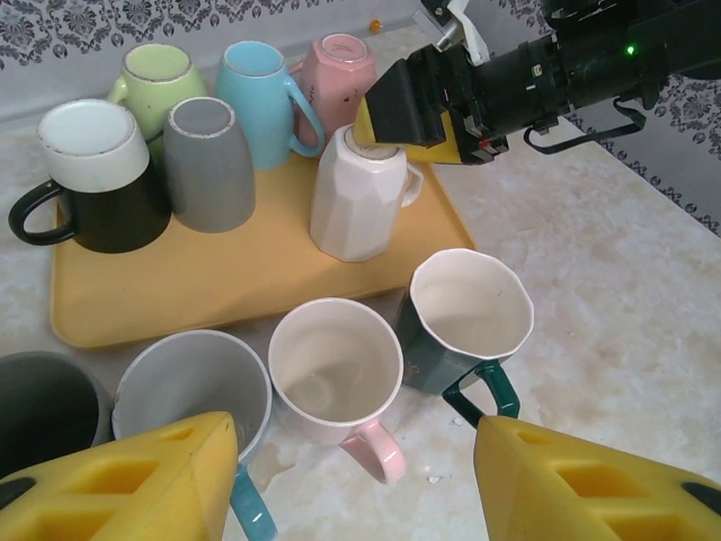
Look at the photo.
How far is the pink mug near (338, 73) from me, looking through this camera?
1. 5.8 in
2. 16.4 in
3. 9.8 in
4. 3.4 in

2

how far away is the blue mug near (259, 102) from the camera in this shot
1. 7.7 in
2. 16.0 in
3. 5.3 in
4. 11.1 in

2

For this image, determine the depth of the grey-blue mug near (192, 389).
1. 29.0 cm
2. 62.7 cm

1

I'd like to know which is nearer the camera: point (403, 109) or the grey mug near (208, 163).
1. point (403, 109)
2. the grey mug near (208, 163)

1

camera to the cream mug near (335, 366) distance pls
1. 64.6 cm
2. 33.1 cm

2

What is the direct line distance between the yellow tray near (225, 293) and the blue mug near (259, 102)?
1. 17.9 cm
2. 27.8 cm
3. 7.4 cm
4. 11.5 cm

1

